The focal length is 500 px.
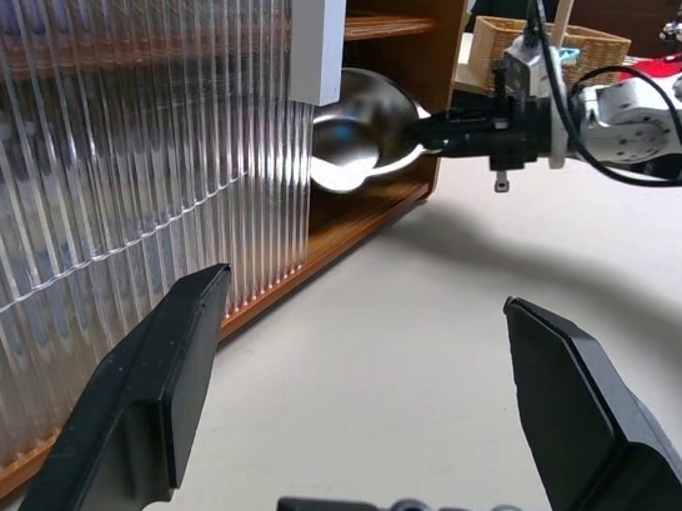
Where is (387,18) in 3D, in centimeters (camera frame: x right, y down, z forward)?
(3.5, -17.8, 36.8)

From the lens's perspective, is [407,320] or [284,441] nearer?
[284,441]

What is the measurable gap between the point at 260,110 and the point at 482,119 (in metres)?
0.217

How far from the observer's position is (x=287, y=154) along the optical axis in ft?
0.920

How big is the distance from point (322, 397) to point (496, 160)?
24.8 cm

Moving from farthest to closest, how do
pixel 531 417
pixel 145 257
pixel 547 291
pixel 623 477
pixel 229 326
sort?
pixel 547 291, pixel 229 326, pixel 145 257, pixel 531 417, pixel 623 477

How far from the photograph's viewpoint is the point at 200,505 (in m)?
0.204

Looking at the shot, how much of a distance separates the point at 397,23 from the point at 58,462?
369 mm

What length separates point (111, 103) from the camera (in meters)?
0.182

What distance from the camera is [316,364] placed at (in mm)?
287

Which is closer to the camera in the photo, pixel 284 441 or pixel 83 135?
pixel 83 135

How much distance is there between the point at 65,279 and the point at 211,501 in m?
0.110

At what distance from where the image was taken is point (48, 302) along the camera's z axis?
187 millimetres

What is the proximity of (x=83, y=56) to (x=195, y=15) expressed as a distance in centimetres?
5.3

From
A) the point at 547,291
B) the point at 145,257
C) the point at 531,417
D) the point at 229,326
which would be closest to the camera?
the point at 531,417

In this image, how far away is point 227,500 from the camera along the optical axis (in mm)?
207

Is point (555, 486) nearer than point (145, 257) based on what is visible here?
Yes

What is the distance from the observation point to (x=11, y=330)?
0.585 feet

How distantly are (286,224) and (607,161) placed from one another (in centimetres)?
26.0

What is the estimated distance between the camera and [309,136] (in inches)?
11.52

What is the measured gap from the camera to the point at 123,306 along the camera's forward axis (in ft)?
0.719

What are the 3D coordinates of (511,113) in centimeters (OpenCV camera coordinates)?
(13.5, -11.3, 39.1)

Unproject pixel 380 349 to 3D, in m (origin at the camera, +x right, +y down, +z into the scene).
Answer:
(0.024, 0.058, 0.303)
